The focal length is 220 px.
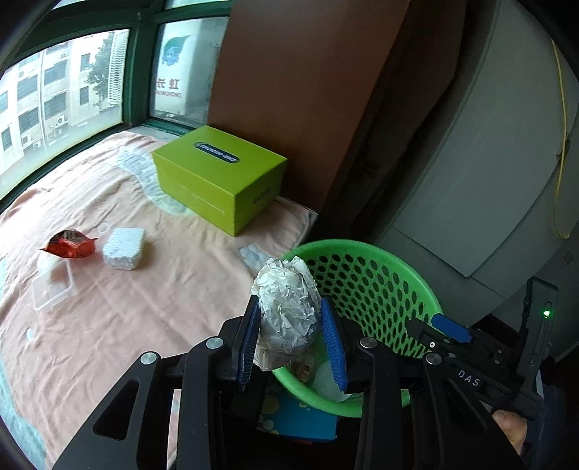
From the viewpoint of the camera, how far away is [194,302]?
25.7 cm

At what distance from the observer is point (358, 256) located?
14.38 inches

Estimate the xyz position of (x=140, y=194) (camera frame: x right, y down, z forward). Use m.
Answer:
(-0.291, -0.102, 0.359)

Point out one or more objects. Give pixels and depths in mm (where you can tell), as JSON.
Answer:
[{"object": "white foam block", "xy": [125, 247], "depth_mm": 250}, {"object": "big green-framed window", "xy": [127, 72]}, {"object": "clear plastic tray", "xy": [52, 289]}, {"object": "peach blanket", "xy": [127, 289], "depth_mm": 237}, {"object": "lime-green box", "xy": [217, 181], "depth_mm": 293}, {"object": "crumpled paper ball", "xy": [287, 311], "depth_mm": 110}]

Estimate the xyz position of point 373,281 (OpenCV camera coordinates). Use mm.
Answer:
(152, 64, 378)

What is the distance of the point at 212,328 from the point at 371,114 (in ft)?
1.340

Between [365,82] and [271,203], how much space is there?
0.275m

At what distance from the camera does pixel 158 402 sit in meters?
0.050

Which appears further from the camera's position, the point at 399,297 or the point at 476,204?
the point at 476,204

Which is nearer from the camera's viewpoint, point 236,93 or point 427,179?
point 236,93

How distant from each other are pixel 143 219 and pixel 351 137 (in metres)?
0.378

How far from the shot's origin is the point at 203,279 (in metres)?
0.283

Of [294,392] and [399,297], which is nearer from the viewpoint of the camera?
[294,392]

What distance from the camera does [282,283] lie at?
4.70 inches

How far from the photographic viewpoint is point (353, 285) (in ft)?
1.315

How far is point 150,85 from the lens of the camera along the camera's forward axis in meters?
0.521

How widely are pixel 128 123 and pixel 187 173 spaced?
59.7 cm

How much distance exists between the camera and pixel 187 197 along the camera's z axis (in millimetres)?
344
